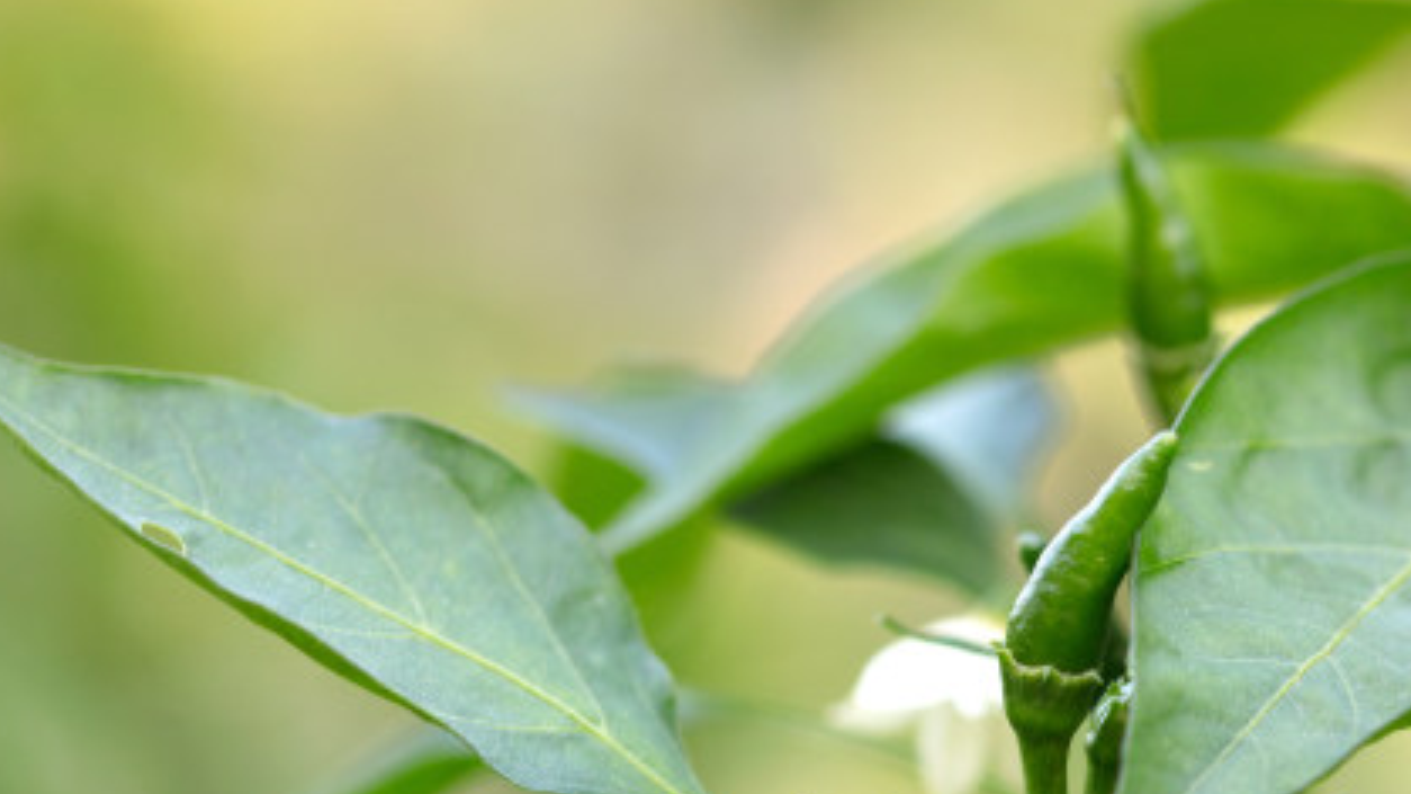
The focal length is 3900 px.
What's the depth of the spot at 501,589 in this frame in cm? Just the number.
25.6
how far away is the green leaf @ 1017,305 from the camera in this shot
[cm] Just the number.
30.3
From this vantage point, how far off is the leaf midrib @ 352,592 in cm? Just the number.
24.7
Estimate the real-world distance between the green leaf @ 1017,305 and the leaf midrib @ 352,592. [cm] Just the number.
7.4
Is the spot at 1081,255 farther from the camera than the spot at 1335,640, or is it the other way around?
spot at 1081,255
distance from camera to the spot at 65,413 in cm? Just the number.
24.4
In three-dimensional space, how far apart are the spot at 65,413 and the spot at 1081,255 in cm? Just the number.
8.8
